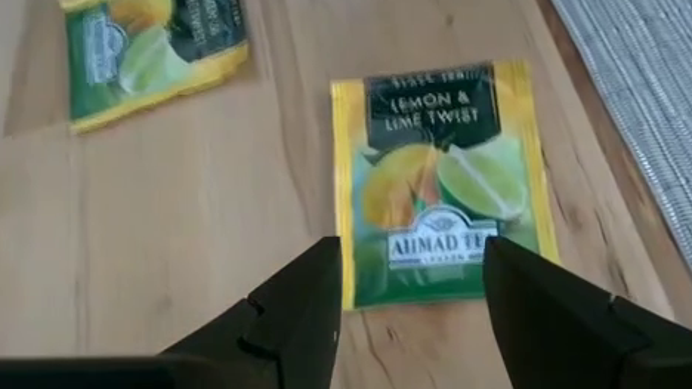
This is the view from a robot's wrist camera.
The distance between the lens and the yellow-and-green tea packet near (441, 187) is 0.14 metres.
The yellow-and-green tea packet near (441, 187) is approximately 0.06 metres in width.
